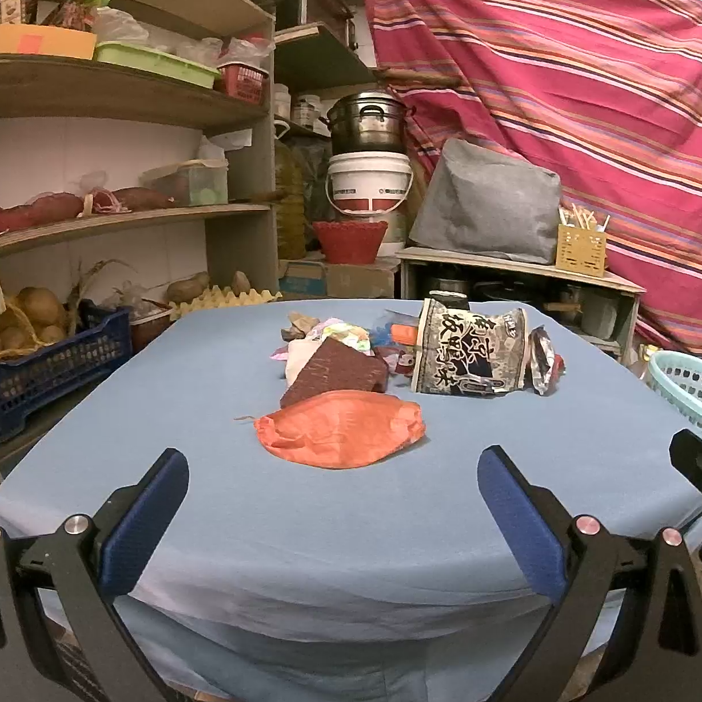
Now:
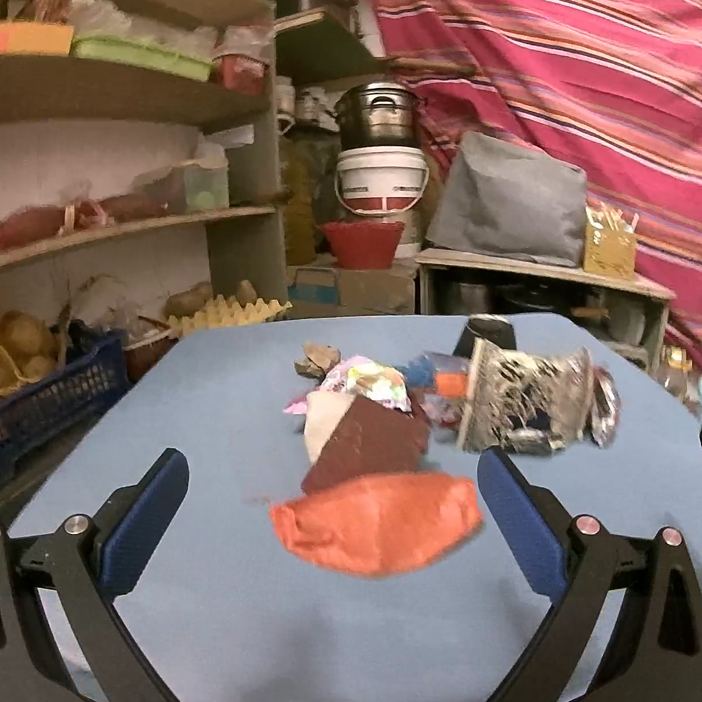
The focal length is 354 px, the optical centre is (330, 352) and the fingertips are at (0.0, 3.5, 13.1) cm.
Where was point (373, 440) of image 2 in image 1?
[338, 370]
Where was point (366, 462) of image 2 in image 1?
[331, 385]
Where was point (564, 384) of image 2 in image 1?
[500, 335]
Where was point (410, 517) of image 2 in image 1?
[366, 426]
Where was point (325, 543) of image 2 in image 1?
[297, 444]
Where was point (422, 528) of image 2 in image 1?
[375, 435]
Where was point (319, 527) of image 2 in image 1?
[293, 432]
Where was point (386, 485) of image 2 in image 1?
[347, 399]
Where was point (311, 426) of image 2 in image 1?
[290, 365]
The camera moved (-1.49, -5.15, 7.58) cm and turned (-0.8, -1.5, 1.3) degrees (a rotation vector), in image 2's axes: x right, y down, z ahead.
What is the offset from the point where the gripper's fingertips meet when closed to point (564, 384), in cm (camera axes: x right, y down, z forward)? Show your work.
In image 1: (500, 335)
Lens distortion: too large to triangulate
Estimated depth ≈ 24.5 cm
Right of the camera ≈ 19.3 cm
Down from the camera ≈ 2.6 cm
Offset = (right, down, depth) - fingertips = (19.3, 2.6, 24.5) - (0.0, 3.5, 13.1) = (19.3, -0.9, 11.4) cm
If I closed now, would that point be between the fingertips? no
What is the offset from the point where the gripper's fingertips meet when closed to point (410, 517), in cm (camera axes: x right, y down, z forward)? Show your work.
In image 1: (366, 426)
Lens distortion: too large to triangulate
Estimated depth ≈ 20.2 cm
Right of the camera ≈ 5.0 cm
Down from the camera ≈ 10.4 cm
Offset = (right, down, depth) - fingertips = (5.0, 10.4, 20.2) - (0.0, 3.5, 13.1) = (5.0, 6.9, 7.1) cm
If I closed now, would that point be between the fingertips? no
